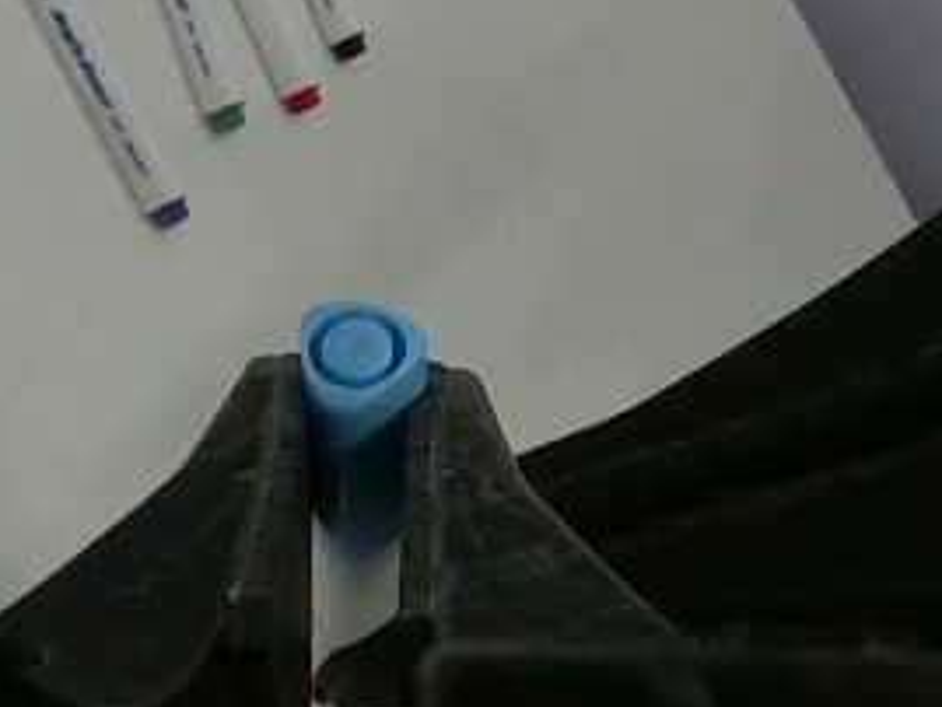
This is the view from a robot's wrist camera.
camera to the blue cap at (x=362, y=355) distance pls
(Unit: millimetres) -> 126 mm
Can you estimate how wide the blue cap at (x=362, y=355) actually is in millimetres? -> 11 mm
